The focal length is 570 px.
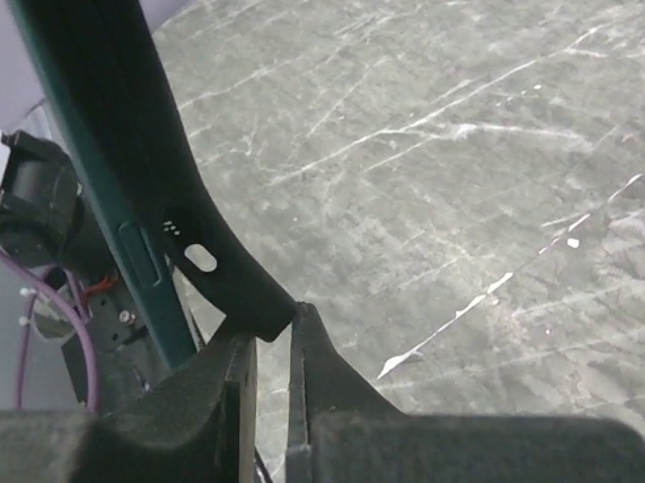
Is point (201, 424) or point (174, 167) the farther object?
point (174, 167)

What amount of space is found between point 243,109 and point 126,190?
0.46 metres

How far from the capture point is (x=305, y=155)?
19.33 inches

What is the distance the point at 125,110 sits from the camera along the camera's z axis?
9.6 centimetres

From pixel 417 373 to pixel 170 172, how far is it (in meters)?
0.30

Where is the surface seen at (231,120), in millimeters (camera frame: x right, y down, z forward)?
(-88, -118, 549)

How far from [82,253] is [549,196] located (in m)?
0.37

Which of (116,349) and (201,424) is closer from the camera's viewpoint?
(201,424)

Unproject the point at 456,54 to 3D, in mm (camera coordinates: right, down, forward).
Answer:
(109, -152, 468)

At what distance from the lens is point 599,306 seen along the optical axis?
34.7cm

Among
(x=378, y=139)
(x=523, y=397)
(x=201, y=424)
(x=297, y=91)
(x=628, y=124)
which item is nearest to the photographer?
(x=201, y=424)

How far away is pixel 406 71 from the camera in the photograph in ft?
1.58

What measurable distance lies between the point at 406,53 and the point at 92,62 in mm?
435

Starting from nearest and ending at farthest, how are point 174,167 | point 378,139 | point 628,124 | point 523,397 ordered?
point 174,167, point 523,397, point 628,124, point 378,139

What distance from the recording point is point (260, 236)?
476mm

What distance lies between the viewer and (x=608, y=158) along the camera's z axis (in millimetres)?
381

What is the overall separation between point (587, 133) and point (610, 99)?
0.03 metres

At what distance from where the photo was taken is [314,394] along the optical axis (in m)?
0.09

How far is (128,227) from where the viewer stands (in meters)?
0.10

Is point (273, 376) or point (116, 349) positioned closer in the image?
point (273, 376)

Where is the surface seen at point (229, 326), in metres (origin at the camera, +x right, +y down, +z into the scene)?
(-0.020, 0.018, 0.121)

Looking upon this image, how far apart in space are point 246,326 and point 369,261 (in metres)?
0.31

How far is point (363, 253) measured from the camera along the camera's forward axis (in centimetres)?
42.9
